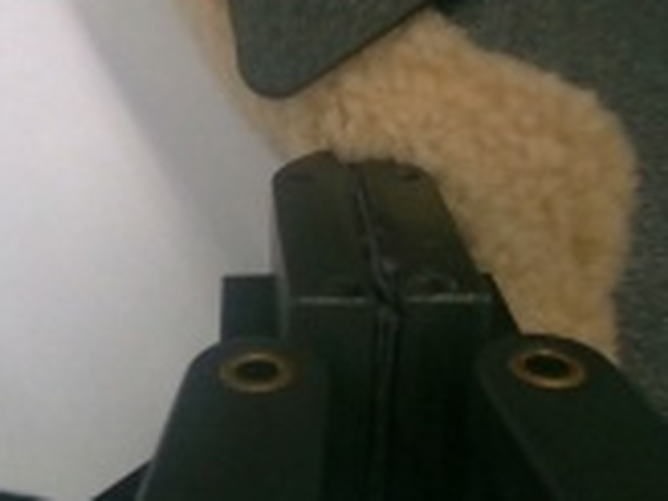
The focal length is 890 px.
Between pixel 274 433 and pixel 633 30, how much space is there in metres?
0.057

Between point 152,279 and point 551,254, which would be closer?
point 551,254

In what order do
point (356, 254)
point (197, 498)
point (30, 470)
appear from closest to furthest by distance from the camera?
point (197, 498)
point (356, 254)
point (30, 470)

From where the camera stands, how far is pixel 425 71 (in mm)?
87

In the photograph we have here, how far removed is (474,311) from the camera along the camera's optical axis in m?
0.075

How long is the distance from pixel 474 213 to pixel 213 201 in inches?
2.03

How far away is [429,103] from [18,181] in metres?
0.067

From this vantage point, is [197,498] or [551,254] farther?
[551,254]

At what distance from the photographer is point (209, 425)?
0.211ft

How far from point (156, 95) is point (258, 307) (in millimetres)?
53

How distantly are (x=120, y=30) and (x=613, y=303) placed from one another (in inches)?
3.21

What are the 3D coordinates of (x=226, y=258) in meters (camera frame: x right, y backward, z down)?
(-0.016, -0.128, 0.001)

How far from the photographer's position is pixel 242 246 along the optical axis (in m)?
0.128

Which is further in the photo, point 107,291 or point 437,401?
point 107,291

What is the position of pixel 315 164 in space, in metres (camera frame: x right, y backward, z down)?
(-0.002, -0.093, -0.009)

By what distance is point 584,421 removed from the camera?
0.064m

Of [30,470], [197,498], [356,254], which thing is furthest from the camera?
[30,470]

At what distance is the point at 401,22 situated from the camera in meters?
0.087

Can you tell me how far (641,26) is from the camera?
91 mm

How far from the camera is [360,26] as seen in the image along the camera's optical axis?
0.084m

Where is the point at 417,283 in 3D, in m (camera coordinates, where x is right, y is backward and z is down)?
(0.007, -0.076, 0.003)

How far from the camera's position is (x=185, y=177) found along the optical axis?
0.128 meters

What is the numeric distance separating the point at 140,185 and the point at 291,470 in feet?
0.248
